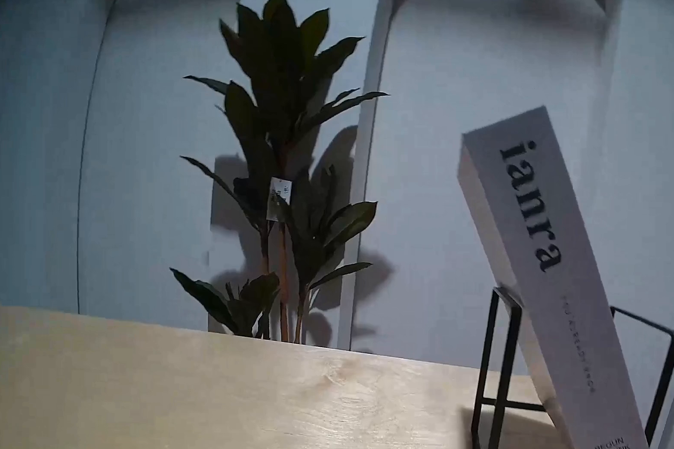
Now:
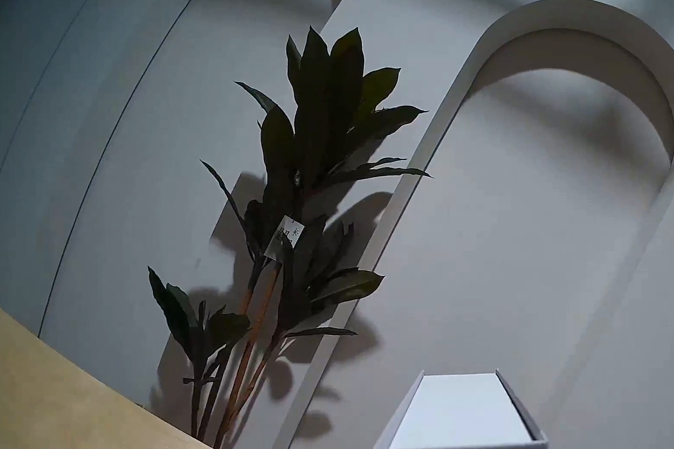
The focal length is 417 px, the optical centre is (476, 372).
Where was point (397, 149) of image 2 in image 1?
[348, 81]
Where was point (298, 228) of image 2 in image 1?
[287, 185]
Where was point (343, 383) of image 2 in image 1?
[373, 317]
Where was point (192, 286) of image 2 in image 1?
[212, 275]
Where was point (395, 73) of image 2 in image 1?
[325, 13]
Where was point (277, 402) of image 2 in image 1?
[325, 349]
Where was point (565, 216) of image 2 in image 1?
[522, 90]
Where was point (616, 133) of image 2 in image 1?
out of view
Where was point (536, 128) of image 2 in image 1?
[467, 19]
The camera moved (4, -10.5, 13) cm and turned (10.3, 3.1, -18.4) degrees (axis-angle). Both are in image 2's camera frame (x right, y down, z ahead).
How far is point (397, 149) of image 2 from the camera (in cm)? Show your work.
Same point in image 1: (348, 81)
Lens distortion: too large to triangulate
Depth by eye ≈ 125.6 cm
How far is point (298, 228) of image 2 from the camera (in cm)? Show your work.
Same point in image 1: (287, 185)
Lens distortion: too large to triangulate
Depth by eye ≈ 113.9 cm
